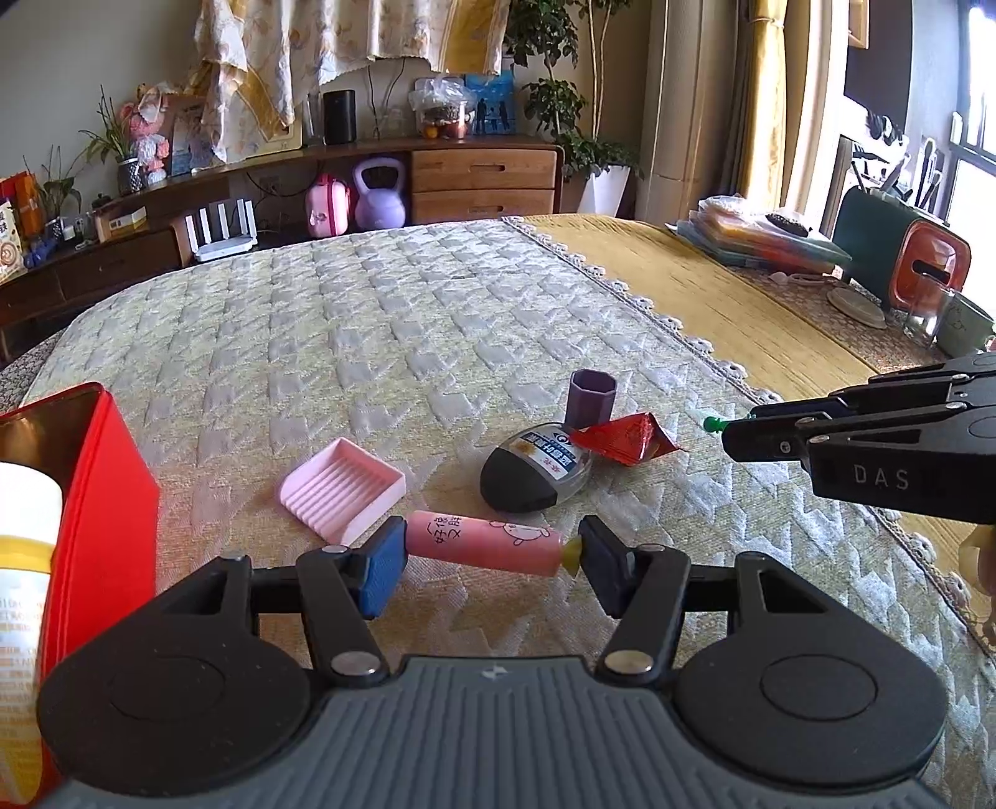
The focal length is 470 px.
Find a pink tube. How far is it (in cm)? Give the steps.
Pixel: (465, 540)
Opposite edges: (480, 567), (487, 521)
Apparent size = sqrt((487 - 480)^2 + (567 - 521)^2) = 47 px
Physical size: about 1.5 cm
Depth = focal length * physical size / apparent size = 470 * 1.5 / 47 = 15.0 cm
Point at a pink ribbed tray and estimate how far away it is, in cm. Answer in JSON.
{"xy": [343, 490], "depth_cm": 19.5}
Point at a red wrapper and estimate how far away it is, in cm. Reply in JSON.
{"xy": [634, 439], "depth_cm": 19.6}
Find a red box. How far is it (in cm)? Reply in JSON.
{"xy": [101, 465], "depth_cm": 13.0}
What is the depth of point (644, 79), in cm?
141.5
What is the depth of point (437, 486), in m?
0.203
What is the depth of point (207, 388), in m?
0.255
